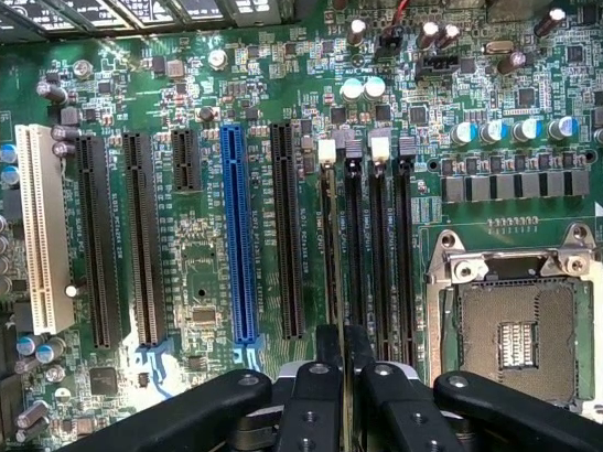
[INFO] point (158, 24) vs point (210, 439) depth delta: 8.7 cm
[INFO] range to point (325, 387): 10.3 cm
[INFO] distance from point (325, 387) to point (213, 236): 10.3 cm
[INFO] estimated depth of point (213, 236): 19.0 cm
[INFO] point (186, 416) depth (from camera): 8.9 cm
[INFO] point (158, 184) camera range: 19.0 cm
